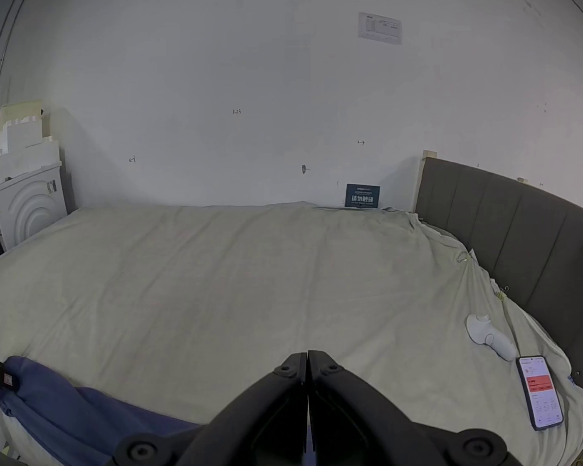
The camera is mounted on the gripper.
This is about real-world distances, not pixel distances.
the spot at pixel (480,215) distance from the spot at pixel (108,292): 107 cm.
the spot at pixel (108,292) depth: 46 cm.
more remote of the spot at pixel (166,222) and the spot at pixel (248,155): The spot at pixel (248,155).
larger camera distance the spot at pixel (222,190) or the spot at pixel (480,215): The spot at pixel (222,190).
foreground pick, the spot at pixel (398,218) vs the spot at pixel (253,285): The spot at pixel (253,285).
